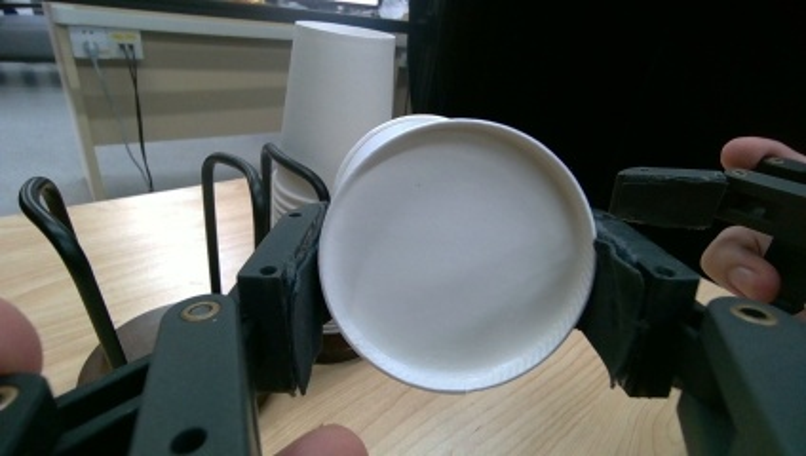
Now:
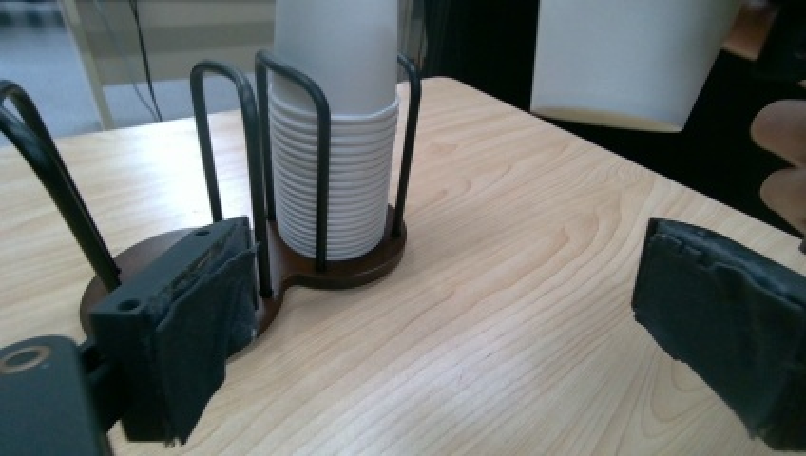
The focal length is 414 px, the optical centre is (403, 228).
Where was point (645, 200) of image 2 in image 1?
hidden
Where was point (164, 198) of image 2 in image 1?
[161, 269]
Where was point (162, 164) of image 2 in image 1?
[160, 234]
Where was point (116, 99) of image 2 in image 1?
[106, 157]
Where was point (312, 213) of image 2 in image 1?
hidden
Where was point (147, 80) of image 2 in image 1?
[139, 141]
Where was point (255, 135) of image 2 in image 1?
[263, 224]
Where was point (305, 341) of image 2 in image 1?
[299, 416]
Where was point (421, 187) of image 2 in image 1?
hidden
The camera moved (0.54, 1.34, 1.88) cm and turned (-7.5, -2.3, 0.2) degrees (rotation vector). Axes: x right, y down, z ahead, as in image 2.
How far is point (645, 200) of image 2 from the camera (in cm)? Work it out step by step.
Match in image 1: hidden, so can't triangulate
Depth ≈ 41.4 cm
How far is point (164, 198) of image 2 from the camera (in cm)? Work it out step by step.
Match in image 1: (161, 269)
Lens distortion: small
With the camera's turn undone = (161, 269) rotated by (7.5, 2.3, -0.2) degrees = (184, 215)
Shift in x = 184 − 164 = 20 px
Pixels from centre = 184 − 403 = -219 px
Depth = (focal length × move right − pixels from centre × move ahead) / shift = (414 × 0.54 − (-219) × 1.88) / 20 = (223.56 − (-411.72)) / 20 = 635.28 / 20 = 31.8 cm
